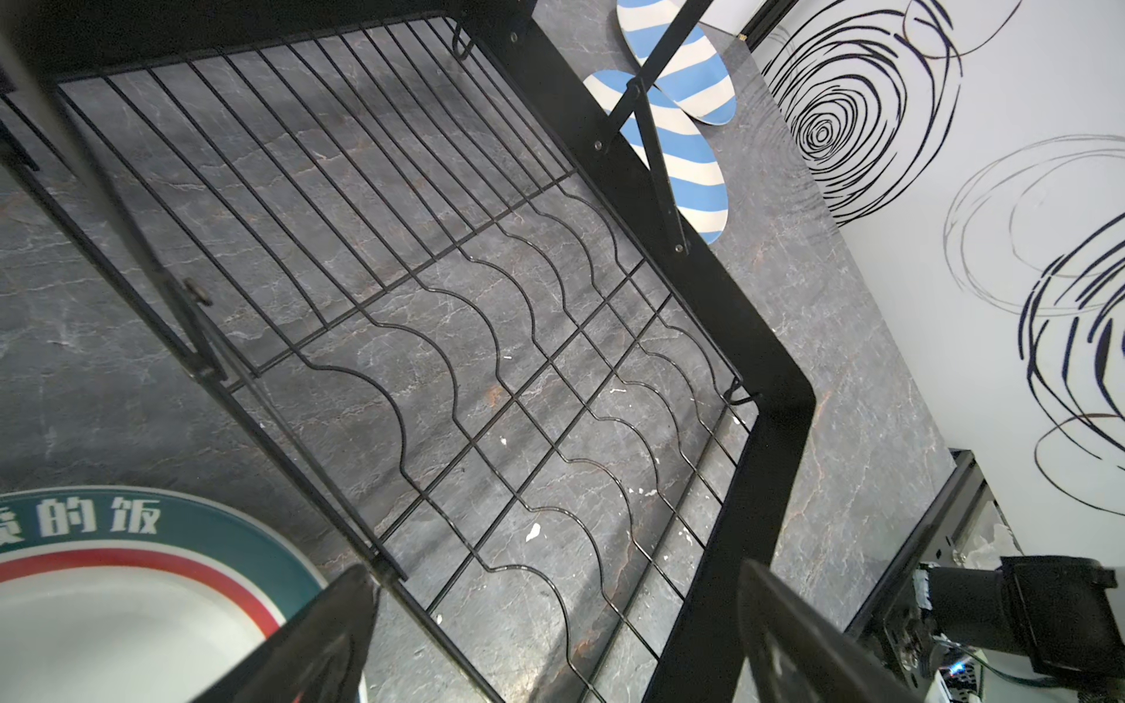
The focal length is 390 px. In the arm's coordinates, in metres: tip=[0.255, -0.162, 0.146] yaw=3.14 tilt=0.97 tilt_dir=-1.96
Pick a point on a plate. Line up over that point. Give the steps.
Plate: pixel (150, 584)
Going straight down, the gripper lands at: (433, 553)
Offset right in the image ≈ -0.109 m
Offset up in the image ≈ -0.007 m
Image right, in the arm's axes = (cos(yaw), sin(yaw)) = (cos(3.14), sin(3.14)) = (-1.000, 0.002)
Image up, in the arm's axes = (-sin(yaw), cos(yaw)) = (-0.002, -1.000)
Move = offset right · image right + offset up · image up = -0.109 · (-1.000, 0.002) + (-0.007) · (-0.002, -1.000) = (0.109, 0.007) m
Target = tip + move = (0.255, -0.162) + (0.109, 0.007) = (0.364, -0.155) m
Length of the move = √(0.109² + 0.007²) = 0.109 m
Lined up before moving (within 0.02 m)? 0.109 ≥ 0.02, so no
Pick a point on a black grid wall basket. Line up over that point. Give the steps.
Black grid wall basket: pixel (513, 382)
Going straight down, the gripper lands at: (433, 553)
Offset right in the image ≈ 0.039 m
Offset up in the image ≈ 0.094 m
Image right, in the arm's axes = (cos(yaw), sin(yaw)) = (cos(3.14), sin(3.14)) = (-1.000, 0.002)
Image up, in the arm's axes = (-sin(yaw), cos(yaw)) = (-0.002, -1.000)
Move = offset right · image right + offset up · image up = 0.039 · (-1.000, 0.002) + 0.094 · (-0.002, -1.000) = (-0.039, -0.094) m
Target = tip + move = (0.255, -0.162) + (-0.039, -0.094) = (0.216, -0.256) m
Length of the move = √((-0.039)² + (-0.094)²) = 0.102 m
Lined up before moving (within 0.02 m)? 0.102 ≥ 0.02, so no
